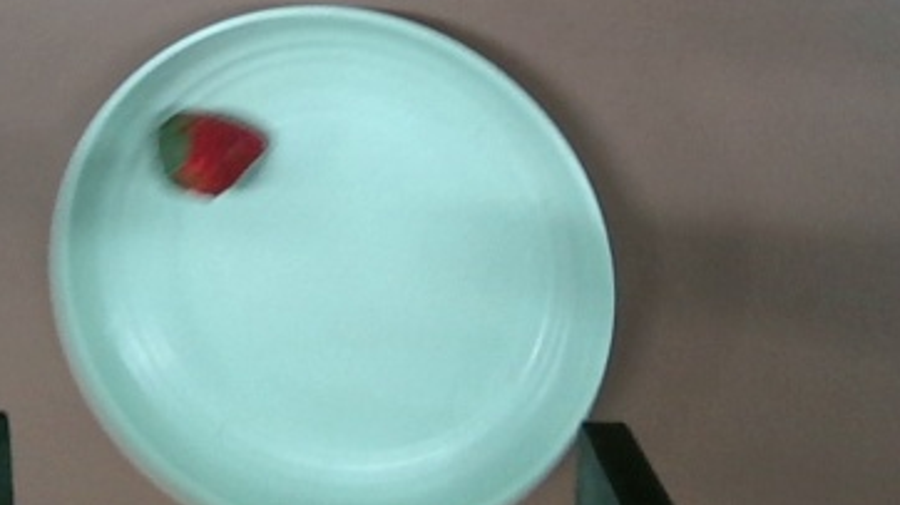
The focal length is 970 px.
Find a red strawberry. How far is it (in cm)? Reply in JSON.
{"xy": [207, 150], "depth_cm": 32.9}
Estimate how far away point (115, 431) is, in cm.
39.0
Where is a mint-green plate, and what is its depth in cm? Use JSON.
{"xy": [344, 349], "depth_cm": 36.0}
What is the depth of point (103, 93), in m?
0.365
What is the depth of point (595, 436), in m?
0.142
